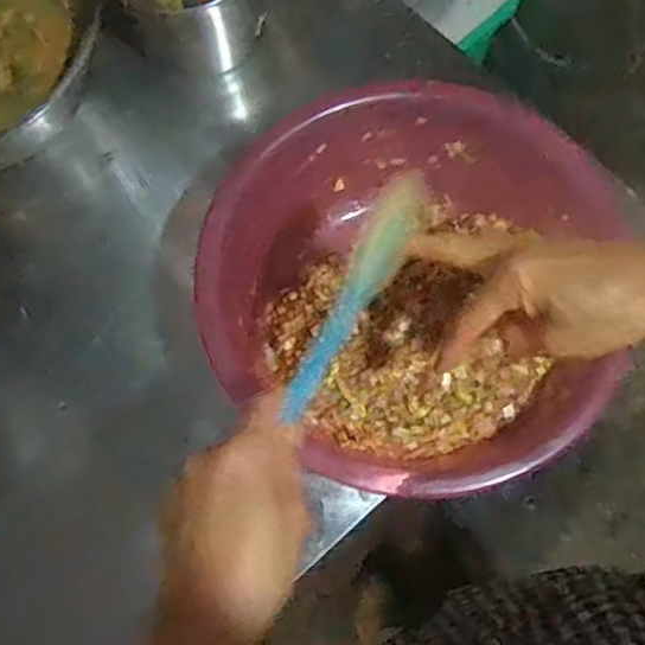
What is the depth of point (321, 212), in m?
0.48
